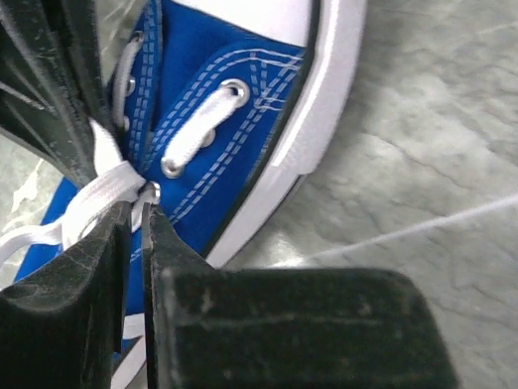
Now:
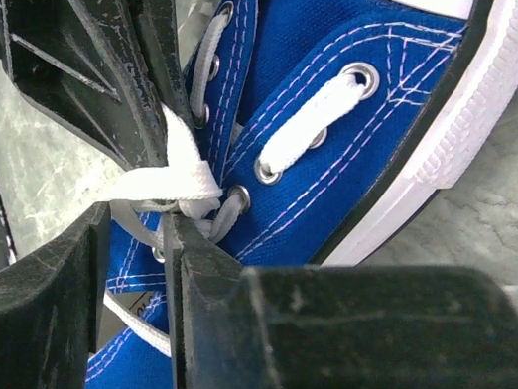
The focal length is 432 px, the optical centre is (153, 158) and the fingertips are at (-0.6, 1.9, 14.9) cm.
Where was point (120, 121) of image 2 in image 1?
[56, 132]
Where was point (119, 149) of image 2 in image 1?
[56, 155]
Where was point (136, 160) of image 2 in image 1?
[71, 163]
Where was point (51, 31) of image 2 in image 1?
out of view
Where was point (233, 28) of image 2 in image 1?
[143, 53]
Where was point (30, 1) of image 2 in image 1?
out of view
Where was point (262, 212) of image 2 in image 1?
[170, 201]
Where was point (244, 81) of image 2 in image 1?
[154, 96]
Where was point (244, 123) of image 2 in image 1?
[153, 130]
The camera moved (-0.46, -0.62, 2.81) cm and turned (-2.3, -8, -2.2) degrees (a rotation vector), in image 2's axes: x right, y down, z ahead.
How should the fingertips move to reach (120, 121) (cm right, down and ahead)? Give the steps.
Match in image 1: (56, 132)
Lens distortion: small
Corrected for the turn = (56, 132) rotated by (2.3, 8, 2.2) degrees = (119, 113)
Shift in y = 113 − 121 = -8 px, too small to triangulate
Depth by eye ≈ 14.0 cm
Right of the camera = (x − centre x) × depth ÷ focal length = (120 − 153) × 14.0 ÷ 432 = -1.1 cm
Down from the camera = (y − centre y) × depth ÷ focal length = (121 − 158) × 14.0 ÷ 432 = -1.2 cm
From the fingertips = (right, down, depth) − fingertips = (-1.1, -1.2, 14.0) − (-0.6, 1.9, 14.9) = (-0.5, -3.1, -0.9) cm
If I closed now, would that point be between the fingertips? no
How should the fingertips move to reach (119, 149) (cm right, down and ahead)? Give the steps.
Match in image 1: (56, 155)
Lens distortion: small
Corrected for the turn = (56, 155) rotated by (2.3, 8, 2.2) degrees = (118, 135)
Shift in y = 135 − 149 = -14 px
Pixels from centre = 135 − 158 = -23 px
Depth = (focal length × move down − pixels from centre × move ahead) ÷ shift = (432 × (-0.62) − (-23) × 2.81) ÷ (-14) = (-267.84 − (-64.63)) ÷ (-14) = -203.21 ÷ (-14) = 14.5 cm
Right of the camera = (x − centre x) × depth ÷ focal length = (119 − 153) × 14.5 ÷ 432 = -1.1 cm
Down from the camera = (y − centre y) × depth ÷ focal length = (149 − 158) × 14.5 ÷ 432 = -0.3 cm
From the fingertips = (right, down, depth) − fingertips = (-1.1, -0.3, 14.5) − (-0.6, 1.9, 14.9) = (-0.5, -2.2, -0.4) cm
If I closed now, would that point be between the fingertips? maybe
